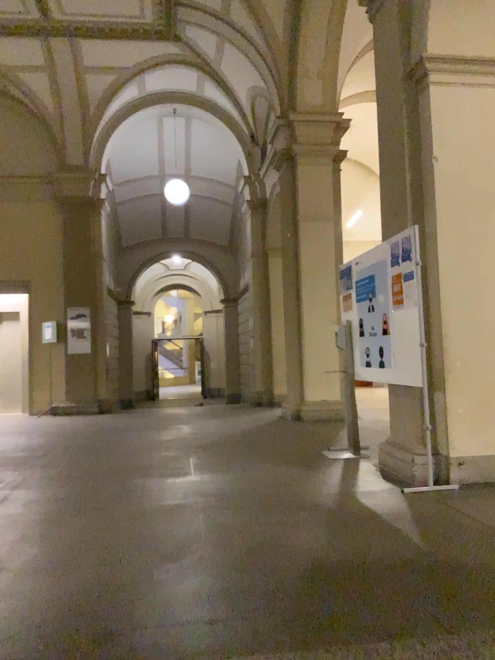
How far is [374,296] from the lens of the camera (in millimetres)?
4797

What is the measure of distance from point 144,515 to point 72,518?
46cm

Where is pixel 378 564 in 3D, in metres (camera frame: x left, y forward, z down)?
(-0.61, 2.55, 1.12)

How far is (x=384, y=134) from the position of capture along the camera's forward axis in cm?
470

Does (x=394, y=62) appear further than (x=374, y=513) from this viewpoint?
Yes

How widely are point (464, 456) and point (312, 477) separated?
1140mm

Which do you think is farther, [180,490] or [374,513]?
[180,490]

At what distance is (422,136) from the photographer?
14.0ft

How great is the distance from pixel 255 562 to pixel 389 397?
86.0 inches

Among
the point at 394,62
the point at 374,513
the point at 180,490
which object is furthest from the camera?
the point at 394,62

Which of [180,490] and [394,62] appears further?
[394,62]

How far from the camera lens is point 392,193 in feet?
14.9

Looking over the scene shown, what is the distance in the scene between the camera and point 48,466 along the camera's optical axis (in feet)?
16.2

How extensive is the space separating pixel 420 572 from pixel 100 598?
1392mm

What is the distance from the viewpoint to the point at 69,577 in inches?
99.9

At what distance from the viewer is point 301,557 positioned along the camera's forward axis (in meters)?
2.67

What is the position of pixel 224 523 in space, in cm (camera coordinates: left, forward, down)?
(13, 323, 118)

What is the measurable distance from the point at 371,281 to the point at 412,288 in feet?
2.69

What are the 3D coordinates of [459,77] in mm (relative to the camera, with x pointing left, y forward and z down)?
(-1637, 4242, -1891)

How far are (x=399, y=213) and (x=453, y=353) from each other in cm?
119

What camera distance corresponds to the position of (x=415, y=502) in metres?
3.56

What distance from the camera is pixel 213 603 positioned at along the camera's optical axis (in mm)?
2203

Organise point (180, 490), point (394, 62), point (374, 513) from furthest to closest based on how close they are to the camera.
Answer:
point (394, 62) > point (180, 490) > point (374, 513)
